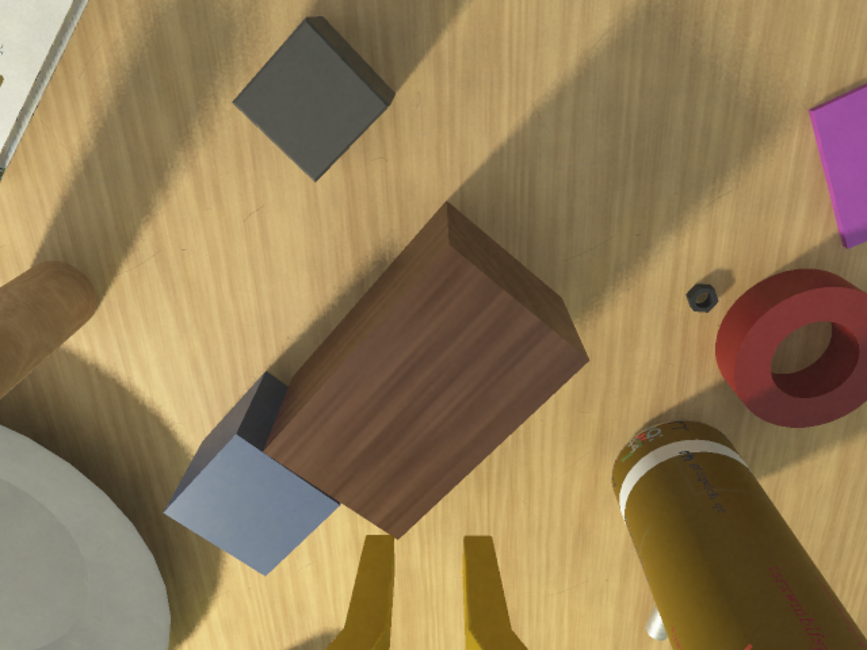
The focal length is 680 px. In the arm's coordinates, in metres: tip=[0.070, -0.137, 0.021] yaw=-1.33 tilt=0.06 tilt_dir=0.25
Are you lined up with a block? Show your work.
Block: pixel (426, 375)
Spot straight below the gripper: (430, 384)
Offset right in the picture ≈ -0.001 m
Offset up in the picture ≈ 0.003 m
Picture right, in the arm's axes = (cos(yaw), sin(yaw)) = (cos(-1.33), sin(-1.33)) = (0.238, -0.971)
Picture up, in the arm's axes = (-sin(yaw), cos(yaw)) = (0.971, 0.238)
Move = offset right × picture right + offset up × picture up = -0.001 × (0.238, -0.971) + 0.003 × (0.971, 0.238) = (0.003, 0.002) m
Goal = tip + move = (0.070, -0.137) + (0.003, 0.002) = (0.073, -0.135) m
Length of the move = √(0.003² + 0.002²) = 0.004 m
Lined up (within 0.02 m)? 0.004 < 0.02, so yes
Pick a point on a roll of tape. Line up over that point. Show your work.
Roll of tape: pixel (771, 322)
Spot straight below the gripper: (430, 384)
Offset right in the picture ≈ 0.122 m
Offset up in the picture ≈ 0.008 m
Picture right, in the arm's axes = (cos(yaw), sin(yaw)) = (cos(-1.33), sin(-1.33)) = (0.238, -0.971)
Picture up, in the arm's axes = (-sin(yaw), cos(yaw)) = (0.971, 0.238)
Move = offset right × picture right + offset up × picture up = 0.122 × (0.238, -0.971) + 0.008 × (0.971, 0.238) = (0.037, -0.117) m
Goal = tip + move = (0.070, -0.137) + (0.037, -0.117) = (0.107, -0.254) m
Length of the move = √(0.037² + (-0.117)²) = 0.123 m
Lined up before the move (within 0.02 m)? 0.123 ≥ 0.02, so no
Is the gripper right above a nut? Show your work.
Nut: pixel (707, 302)
Spot straight below the gripper: (430, 384)
Offset right in the picture ≈ 0.105 m
Offset up in the picture ≈ 0.009 m
Picture right, in the arm's axes = (cos(yaw), sin(yaw)) = (cos(-1.33), sin(-1.33)) = (0.238, -0.971)
Picture up, in the arm's axes = (-sin(yaw), cos(yaw)) = (0.971, 0.238)
Move = offset right × picture right + offset up × picture up = 0.105 × (0.238, -0.971) + 0.009 × (0.971, 0.238) = (0.034, -0.100) m
Goal = tip + move = (0.070, -0.137) + (0.034, -0.100) = (0.104, -0.237) m
Length of the move = √(0.034² + (-0.100)²) = 0.106 m
Lined up (within 0.02 m)? 0.106 ≥ 0.02, so no
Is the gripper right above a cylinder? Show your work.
Cylinder: pixel (41, 317)
Spot straight below the gripper: (430, 384)
Offset right in the picture ≈ -0.130 m
Offset up in the picture ≈ 0.015 m
Picture right, in the arm's axes = (cos(yaw), sin(yaw)) = (cos(-1.33), sin(-1.33)) = (0.238, -0.971)
Picture up, in the arm's axes = (-sin(yaw), cos(yaw)) = (0.971, 0.238)
Move = offset right × picture right + offset up × picture up = -0.130 × (0.238, -0.971) + 0.015 × (0.971, 0.238) = (-0.016, 0.130) m
Goal = tip + move = (0.070, -0.137) + (-0.016, 0.130) = (0.054, -0.007) m
Length of the move = √((-0.016)² + 0.130²) = 0.131 m
Lined up (within 0.02 m)? 0.131 ≥ 0.02, so no
